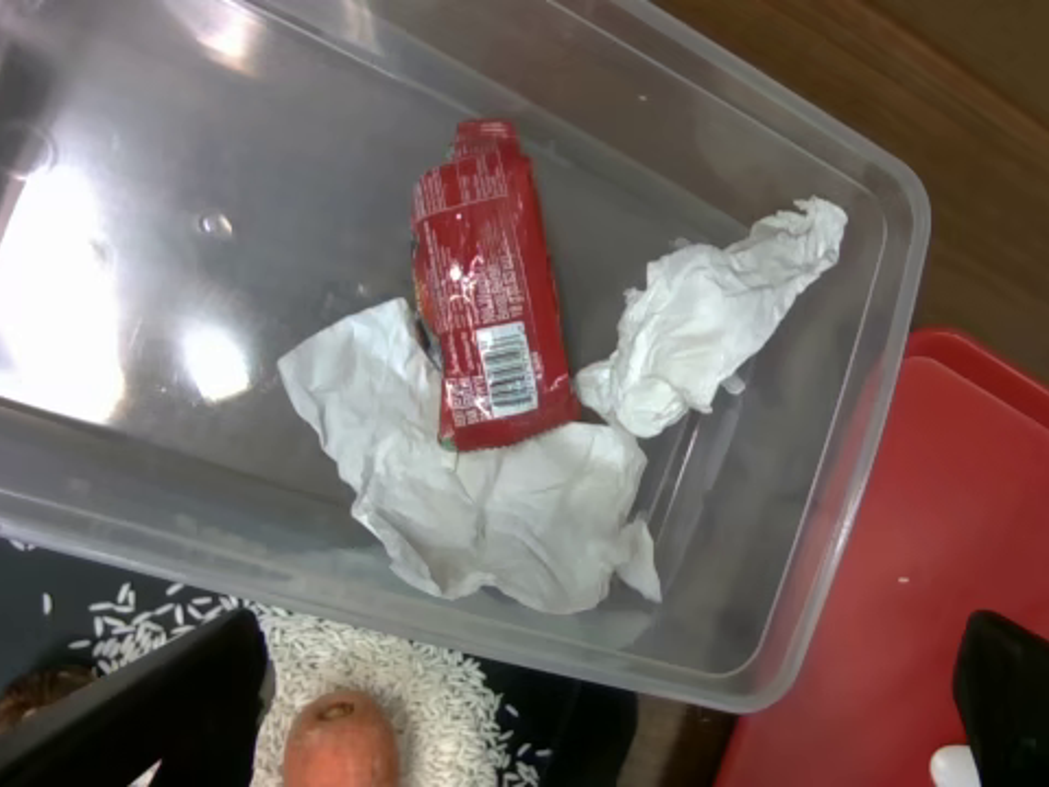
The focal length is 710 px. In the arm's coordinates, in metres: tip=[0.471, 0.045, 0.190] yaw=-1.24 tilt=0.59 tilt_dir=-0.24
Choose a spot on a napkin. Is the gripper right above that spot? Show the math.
Napkin: pixel (508, 503)
Spot straight below the gripper: (454, 507)
Offset right in the image ≈ 0.021 m
Offset up in the image ≈ -0.001 m
Image right, in the arm's axes = (cos(yaw), sin(yaw)) = (cos(-1.24), sin(-1.24)) = (0.325, -0.946)
Image up, in the arm's axes = (-sin(yaw), cos(yaw)) = (0.946, 0.325)
Move = offset right * image right + offset up * image up = 0.021 * (0.325, -0.946) + (-0.001) * (0.946, 0.325) = (0.006, -0.020) m
Target = tip + move = (0.471, 0.045) + (0.006, -0.020) = (0.477, 0.025) m
Length of the move = sqrt(0.006^2 + (-0.020)^2) = 0.021 m
Lined up (within 0.02 m)? 0.021 >= 0.02, so no
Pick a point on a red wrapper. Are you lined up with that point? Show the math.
Red wrapper: pixel (488, 285)
Spot straight below the gripper: (454, 507)
Offset right in the image ≈ 0.010 m
Offset up in the image ≈ 0.077 m
Image right, in the arm's axes = (cos(yaw), sin(yaw)) = (cos(-1.24), sin(-1.24)) = (0.325, -0.946)
Image up, in the arm's axes = (-sin(yaw), cos(yaw)) = (0.946, 0.325)
Move = offset right * image right + offset up * image up = 0.010 * (0.325, -0.946) + 0.077 * (0.946, 0.325) = (0.076, 0.016) m
Target = tip + move = (0.471, 0.045) + (0.076, 0.016) = (0.547, 0.061) m
Length of the move = sqrt(0.076^2 + 0.016^2) = 0.078 m
Lined up (within 0.02 m)? 0.078 >= 0.02, so no
